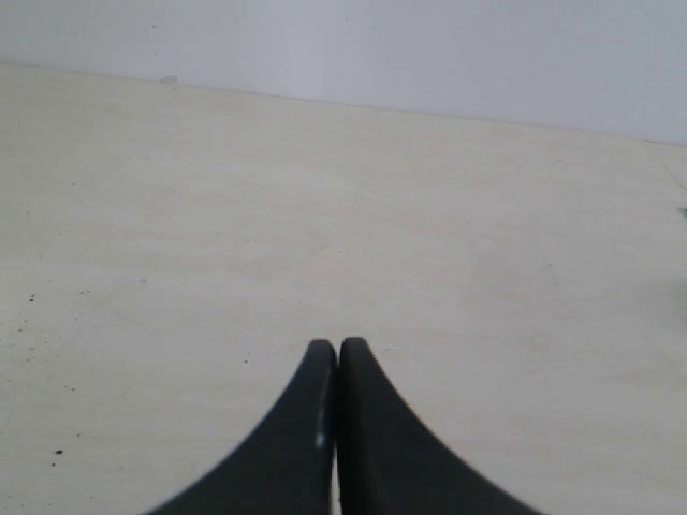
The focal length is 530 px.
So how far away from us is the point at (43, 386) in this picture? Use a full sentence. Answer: Relative to the camera, the point at (43, 386) sits at a depth of 304 millimetres.
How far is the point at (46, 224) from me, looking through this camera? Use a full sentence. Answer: The camera sees the point at (46, 224) at a depth of 423 millimetres.
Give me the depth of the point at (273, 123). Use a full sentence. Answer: The point at (273, 123) lies at roughly 623 millimetres from the camera.
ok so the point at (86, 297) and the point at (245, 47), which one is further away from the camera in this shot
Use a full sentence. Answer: Of the point at (86, 297) and the point at (245, 47), the one sitting further away is the point at (245, 47).
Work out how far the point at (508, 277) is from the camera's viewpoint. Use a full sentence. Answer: From where the picture was taken, the point at (508, 277) is about 433 millimetres away.
